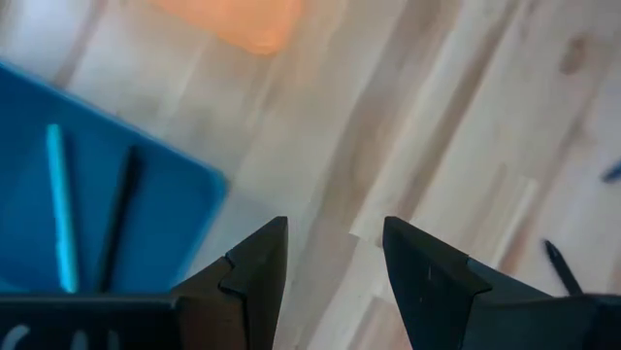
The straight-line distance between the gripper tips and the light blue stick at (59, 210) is 26.6 cm.
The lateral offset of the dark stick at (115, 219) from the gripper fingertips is 17.5 cm to the left.
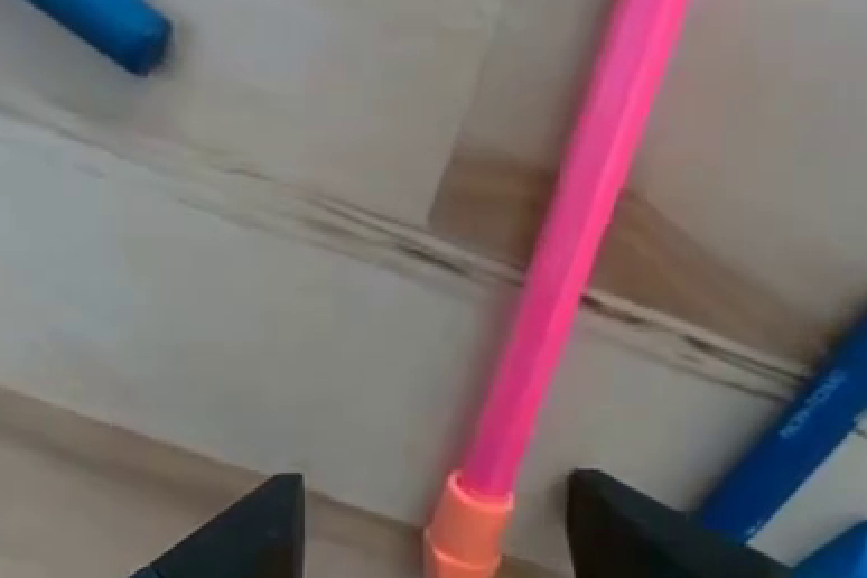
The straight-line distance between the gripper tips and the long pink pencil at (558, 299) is 3.5 cm.
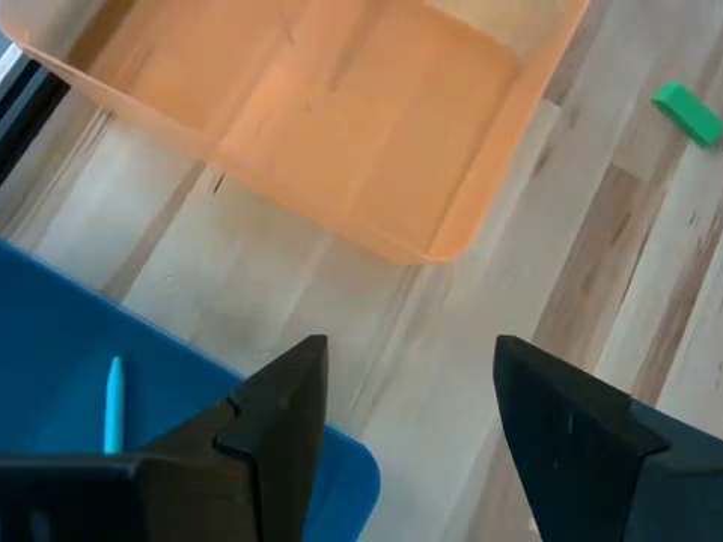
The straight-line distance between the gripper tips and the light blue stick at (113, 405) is 22.1 cm.
